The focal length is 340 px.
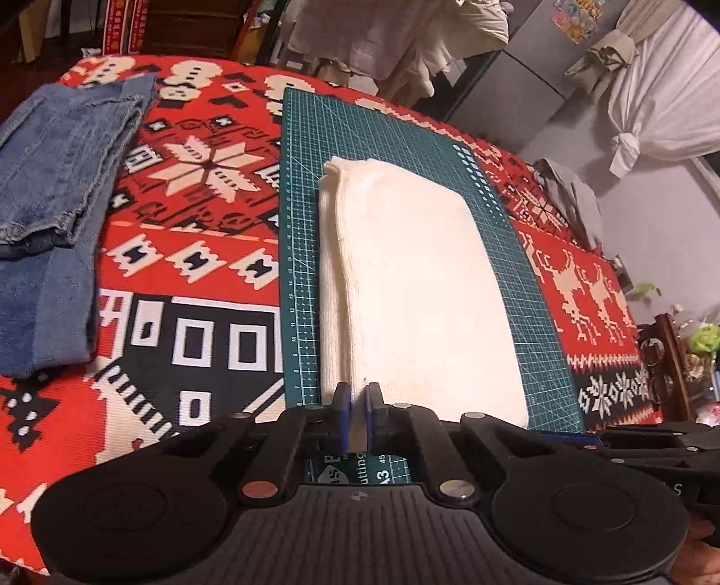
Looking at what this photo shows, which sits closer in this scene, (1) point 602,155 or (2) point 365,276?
(2) point 365,276

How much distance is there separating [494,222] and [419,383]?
0.291m

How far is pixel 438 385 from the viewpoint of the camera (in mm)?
181

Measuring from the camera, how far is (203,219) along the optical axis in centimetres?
21.9

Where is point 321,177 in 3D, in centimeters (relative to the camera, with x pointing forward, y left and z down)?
(26.1, 3.2, -11.3)

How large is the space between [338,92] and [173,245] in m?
0.350

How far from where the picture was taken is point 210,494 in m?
0.055

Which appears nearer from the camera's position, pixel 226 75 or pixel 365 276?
pixel 365 276

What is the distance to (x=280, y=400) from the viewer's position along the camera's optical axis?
18.6 cm

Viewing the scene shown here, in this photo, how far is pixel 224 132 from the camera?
26.9cm

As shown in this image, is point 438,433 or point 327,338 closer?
point 438,433

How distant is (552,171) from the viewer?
511mm

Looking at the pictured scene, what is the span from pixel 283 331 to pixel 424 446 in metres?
0.144

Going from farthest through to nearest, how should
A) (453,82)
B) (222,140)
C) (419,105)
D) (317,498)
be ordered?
(419,105) > (453,82) > (222,140) > (317,498)

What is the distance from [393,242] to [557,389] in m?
0.230

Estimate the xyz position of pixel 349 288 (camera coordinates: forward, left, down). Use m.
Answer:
(0.188, 0.006, -0.014)

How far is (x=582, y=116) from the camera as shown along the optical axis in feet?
4.064

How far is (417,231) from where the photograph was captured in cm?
23.3

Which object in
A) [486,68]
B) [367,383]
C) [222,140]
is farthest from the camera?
[486,68]

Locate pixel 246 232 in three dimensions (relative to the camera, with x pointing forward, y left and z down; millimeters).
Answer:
(230, 82, -60)

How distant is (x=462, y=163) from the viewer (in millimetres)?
432

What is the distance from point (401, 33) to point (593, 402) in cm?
88.7

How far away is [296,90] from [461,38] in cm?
66.8
